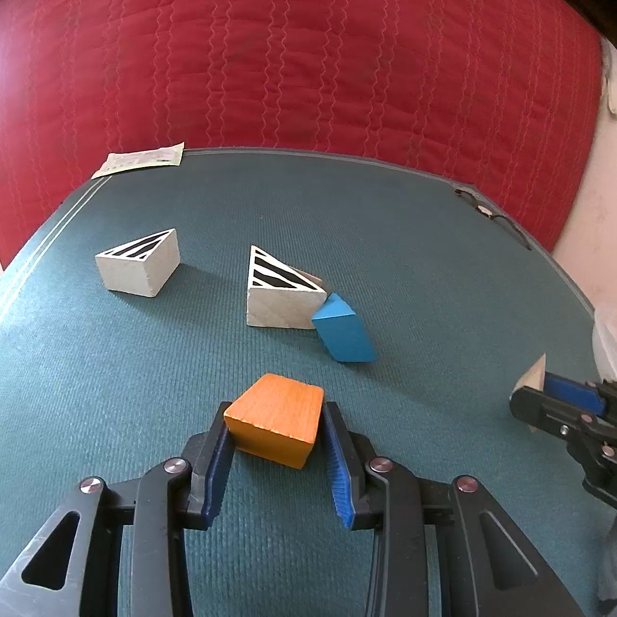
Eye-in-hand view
Operator: How wide must the gripper open to fit around the blue block located at (341, 331)? No need to be exact.
Robot: 1 inch
Operator: Measure the straight-line distance from the orange block located at (273, 423) to the paper slip located at (170, 155). No need to be exact.
Robot: 18 inches
Operator: Depth estimate for the blue block located at (341, 331), please. No need to be exact.
Robot: 6 inches
